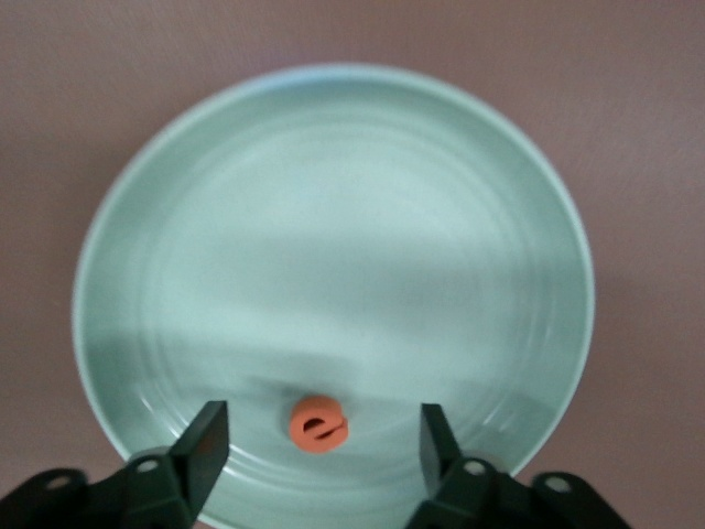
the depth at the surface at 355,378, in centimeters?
Somewhere near 18.8 centimeters.
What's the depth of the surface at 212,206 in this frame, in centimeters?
Estimated at 15.8 centimeters.
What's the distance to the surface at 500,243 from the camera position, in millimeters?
Estimated at 174 millimeters.
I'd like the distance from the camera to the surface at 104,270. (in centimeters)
15.0 centimeters, roughly.
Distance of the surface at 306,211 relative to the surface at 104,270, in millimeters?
Around 75 millimeters, point to point.
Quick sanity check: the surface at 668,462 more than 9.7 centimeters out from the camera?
Yes.
